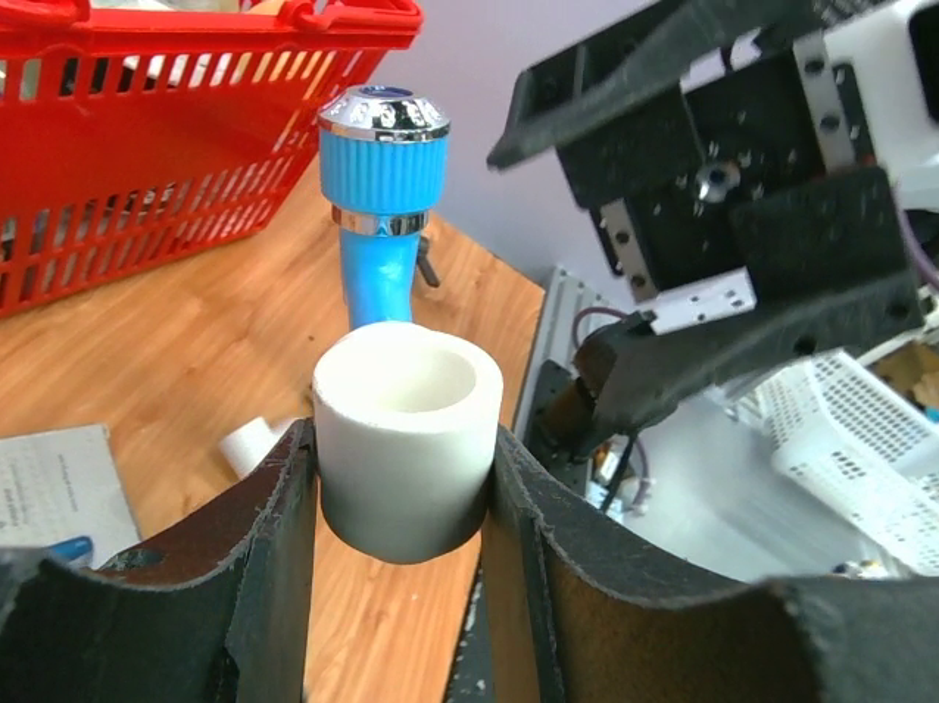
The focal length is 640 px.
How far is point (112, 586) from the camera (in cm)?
4.0
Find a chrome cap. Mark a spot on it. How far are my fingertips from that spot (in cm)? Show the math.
Where the fingertips would meet: at (403, 433), depth ≈ 14.9 cm
Chrome cap: at (381, 113), depth ≈ 17.0 cm
Ahead = object depth - fingertip depth = 17.0 - 14.9 = 2.1 cm
Right of the fingertips ≈ -0.6 cm
Down from the fingertips ≈ -8.3 cm
Total distance = sqrt(ahead^2 + right^2 + down^2) = sqrt(2.1^2 + (-0.6)^2 + (-8.3)^2) = 8.6 cm
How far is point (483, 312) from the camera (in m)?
0.713
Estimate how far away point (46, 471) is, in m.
0.342
